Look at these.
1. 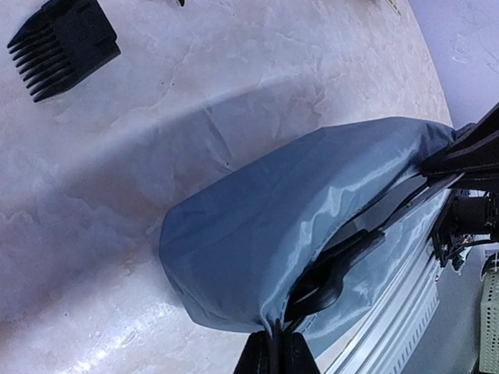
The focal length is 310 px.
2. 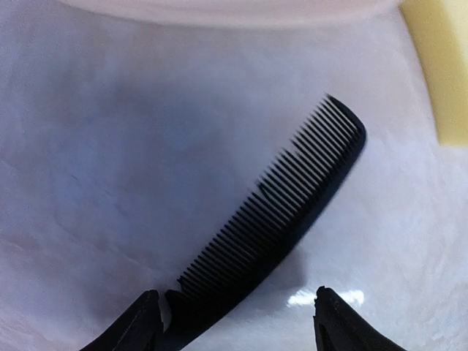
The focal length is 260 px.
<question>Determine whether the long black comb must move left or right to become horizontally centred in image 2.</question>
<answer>left</answer>
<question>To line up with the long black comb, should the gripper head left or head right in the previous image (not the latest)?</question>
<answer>left</answer>
